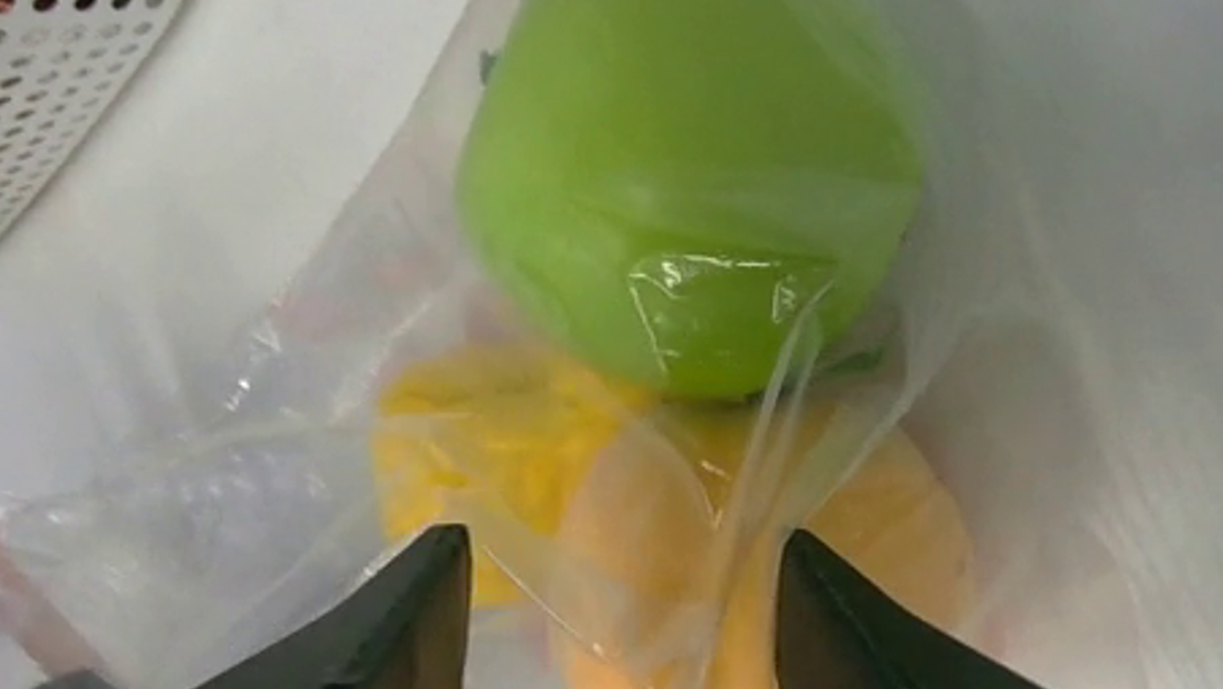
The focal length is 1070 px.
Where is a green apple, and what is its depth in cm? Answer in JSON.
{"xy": [687, 180], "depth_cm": 15.1}
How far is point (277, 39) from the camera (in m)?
0.311
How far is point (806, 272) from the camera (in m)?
0.155
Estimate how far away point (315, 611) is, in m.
0.367
